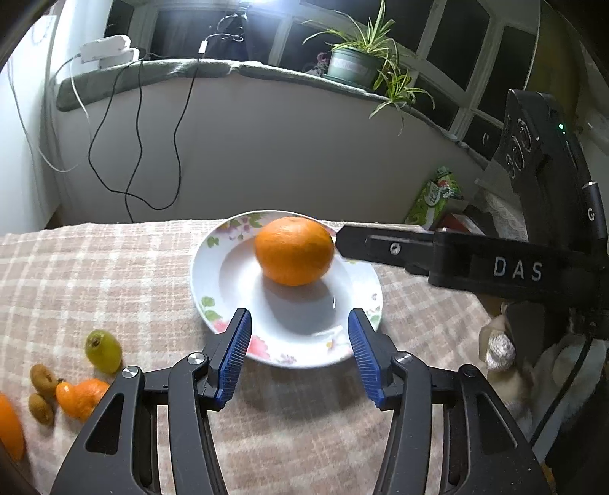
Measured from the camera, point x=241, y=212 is 24.5 inches away.
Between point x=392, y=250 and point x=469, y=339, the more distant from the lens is point x=469, y=339.
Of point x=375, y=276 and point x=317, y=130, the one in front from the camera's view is point x=375, y=276.
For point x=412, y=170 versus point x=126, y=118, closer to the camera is point x=126, y=118.
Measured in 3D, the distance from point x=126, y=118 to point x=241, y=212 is 15.5 inches.
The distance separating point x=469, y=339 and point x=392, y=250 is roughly 10.4 inches.
